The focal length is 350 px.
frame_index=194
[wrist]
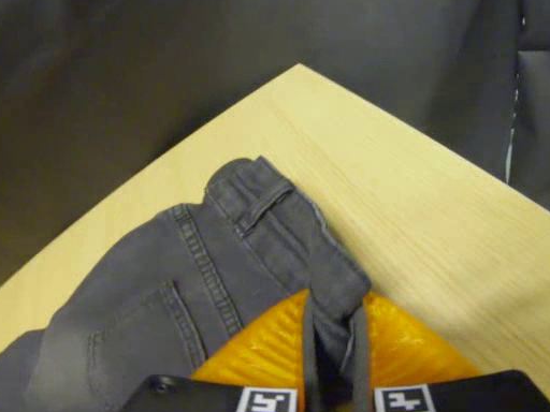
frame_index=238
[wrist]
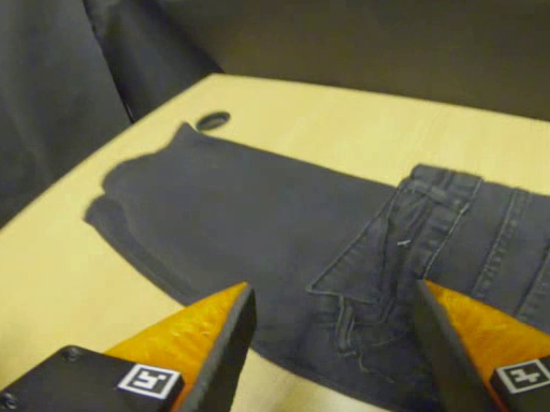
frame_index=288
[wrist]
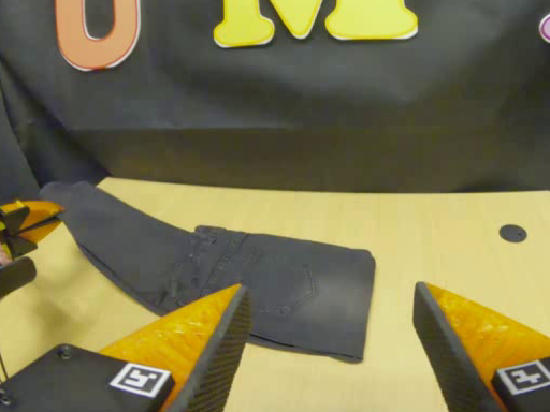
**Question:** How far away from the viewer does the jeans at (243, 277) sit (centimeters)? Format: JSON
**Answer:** {"estimate_cm": 53.3}

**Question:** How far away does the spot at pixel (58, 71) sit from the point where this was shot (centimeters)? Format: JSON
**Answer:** {"estimate_cm": 74.2}

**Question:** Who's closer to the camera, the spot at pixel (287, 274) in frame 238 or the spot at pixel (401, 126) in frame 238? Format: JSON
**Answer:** {"estimate": "spot at pixel (287, 274) in frame 238"}

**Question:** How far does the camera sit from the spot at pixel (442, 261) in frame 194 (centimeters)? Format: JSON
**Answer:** {"estimate_cm": 16.5}

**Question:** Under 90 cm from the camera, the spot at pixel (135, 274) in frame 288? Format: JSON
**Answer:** {"estimate": true}

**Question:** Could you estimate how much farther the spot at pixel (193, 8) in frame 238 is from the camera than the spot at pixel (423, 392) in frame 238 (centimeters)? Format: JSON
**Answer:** {"estimate_cm": 33.5}

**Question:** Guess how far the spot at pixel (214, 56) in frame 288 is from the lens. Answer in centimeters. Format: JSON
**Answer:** {"estimate_cm": 61.0}

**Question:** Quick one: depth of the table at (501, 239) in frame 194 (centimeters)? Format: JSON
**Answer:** {"estimate_cm": 15.1}

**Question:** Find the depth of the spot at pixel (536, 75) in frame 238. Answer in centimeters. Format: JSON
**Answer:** {"estimate_cm": 29.1}

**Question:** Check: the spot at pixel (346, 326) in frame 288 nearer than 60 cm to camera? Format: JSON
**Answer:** {"estimate": true}

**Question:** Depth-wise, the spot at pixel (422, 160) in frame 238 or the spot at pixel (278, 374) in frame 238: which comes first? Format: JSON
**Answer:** {"estimate": "spot at pixel (278, 374) in frame 238"}

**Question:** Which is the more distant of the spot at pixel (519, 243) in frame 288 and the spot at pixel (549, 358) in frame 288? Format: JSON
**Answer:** {"estimate": "spot at pixel (519, 243) in frame 288"}

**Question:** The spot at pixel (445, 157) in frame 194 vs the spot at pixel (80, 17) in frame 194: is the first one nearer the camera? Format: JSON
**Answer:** {"estimate": true}

